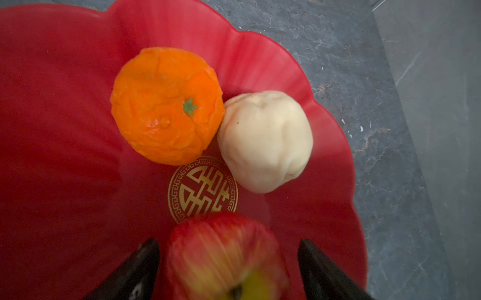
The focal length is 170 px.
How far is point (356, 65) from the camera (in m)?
0.328
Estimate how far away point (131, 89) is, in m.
0.087
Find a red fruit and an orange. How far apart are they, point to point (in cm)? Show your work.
Red fruit: pixel (223, 254), depth ~ 7.6 cm
Orange: pixel (166, 85), depth ~ 9.0 cm
Gap across the image ~ 8.3 cm
Depth gap = 9.0 - 7.6 = 1.4 cm
Distance = sqrt(gap across the image**2 + depth gap**2) = sqrt(8.3**2 + 1.4**2) = 8.4 cm
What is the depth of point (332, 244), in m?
0.140
